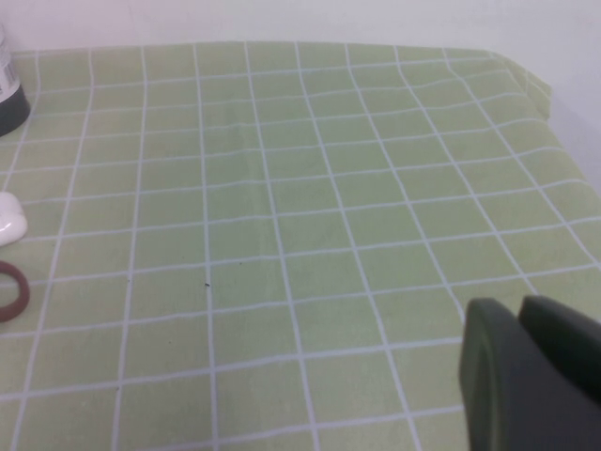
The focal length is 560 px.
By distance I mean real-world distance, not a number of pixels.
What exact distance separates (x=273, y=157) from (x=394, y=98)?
0.156 m

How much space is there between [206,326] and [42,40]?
0.393 meters

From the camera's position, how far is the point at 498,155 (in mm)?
515

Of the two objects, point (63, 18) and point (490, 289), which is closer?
point (490, 289)

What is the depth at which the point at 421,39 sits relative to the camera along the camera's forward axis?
62.3cm

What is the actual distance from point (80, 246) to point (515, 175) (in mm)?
363

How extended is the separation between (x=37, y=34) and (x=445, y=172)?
428mm

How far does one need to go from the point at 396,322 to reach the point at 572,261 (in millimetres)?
151

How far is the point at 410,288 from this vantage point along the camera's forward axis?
396mm

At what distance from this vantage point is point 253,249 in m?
0.418

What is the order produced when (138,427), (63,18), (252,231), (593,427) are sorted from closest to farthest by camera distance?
(593,427) < (138,427) < (252,231) < (63,18)

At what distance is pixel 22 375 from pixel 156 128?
27.5 centimetres

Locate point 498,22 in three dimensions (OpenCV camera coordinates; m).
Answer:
(0.222, -0.226, 0.615)

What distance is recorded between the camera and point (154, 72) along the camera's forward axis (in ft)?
1.920

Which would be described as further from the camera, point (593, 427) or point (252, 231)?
point (252, 231)

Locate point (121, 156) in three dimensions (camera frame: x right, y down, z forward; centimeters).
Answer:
(-15.0, -6.6, 49.9)

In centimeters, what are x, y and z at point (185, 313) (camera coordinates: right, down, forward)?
(-7.0, 5.3, 36.8)

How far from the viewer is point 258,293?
0.385 m

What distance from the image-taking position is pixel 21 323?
35.3 centimetres

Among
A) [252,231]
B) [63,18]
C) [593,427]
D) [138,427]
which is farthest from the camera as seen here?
[63,18]

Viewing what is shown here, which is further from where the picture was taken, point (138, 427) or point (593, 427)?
point (138, 427)

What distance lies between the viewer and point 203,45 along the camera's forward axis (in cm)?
60.6

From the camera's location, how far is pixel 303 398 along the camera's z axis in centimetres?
32.5
